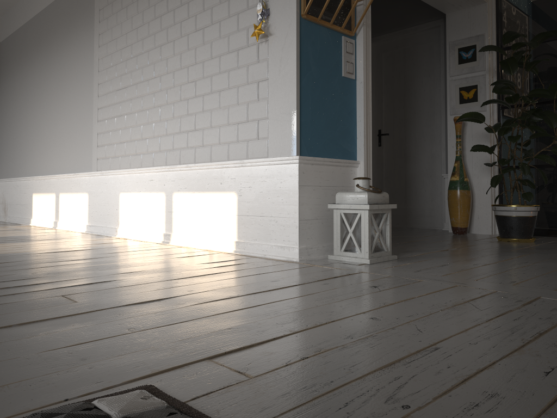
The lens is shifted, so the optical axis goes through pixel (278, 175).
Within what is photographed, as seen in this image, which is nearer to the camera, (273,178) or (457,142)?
(273,178)

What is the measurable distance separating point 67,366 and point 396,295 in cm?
116

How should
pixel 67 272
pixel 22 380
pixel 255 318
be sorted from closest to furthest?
1. pixel 22 380
2. pixel 255 318
3. pixel 67 272

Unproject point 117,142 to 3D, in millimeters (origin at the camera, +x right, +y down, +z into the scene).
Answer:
(-1435, -301, 4296)

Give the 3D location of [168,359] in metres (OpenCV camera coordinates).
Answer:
(-0.25, 0.42, 1.09)

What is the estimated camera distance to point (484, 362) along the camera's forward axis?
109 centimetres

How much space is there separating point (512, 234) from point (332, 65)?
210cm

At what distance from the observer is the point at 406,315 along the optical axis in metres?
1.50

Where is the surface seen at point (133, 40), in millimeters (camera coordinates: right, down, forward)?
(-1246, -1164, 4135)

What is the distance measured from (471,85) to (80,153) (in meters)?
3.99

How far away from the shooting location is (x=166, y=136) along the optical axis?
371cm

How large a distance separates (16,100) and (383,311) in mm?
6454

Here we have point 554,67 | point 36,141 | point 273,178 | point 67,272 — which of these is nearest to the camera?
point 67,272

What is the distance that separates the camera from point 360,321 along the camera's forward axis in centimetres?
143

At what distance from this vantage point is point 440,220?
529 cm

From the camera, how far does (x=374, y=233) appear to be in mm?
2725

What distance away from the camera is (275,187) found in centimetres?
287

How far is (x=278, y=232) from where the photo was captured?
285cm

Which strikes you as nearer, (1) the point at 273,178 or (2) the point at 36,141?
(1) the point at 273,178

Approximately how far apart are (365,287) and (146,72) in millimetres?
2781

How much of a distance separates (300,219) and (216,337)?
1.51 meters

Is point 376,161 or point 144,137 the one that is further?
point 376,161

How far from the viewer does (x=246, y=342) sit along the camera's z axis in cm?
122
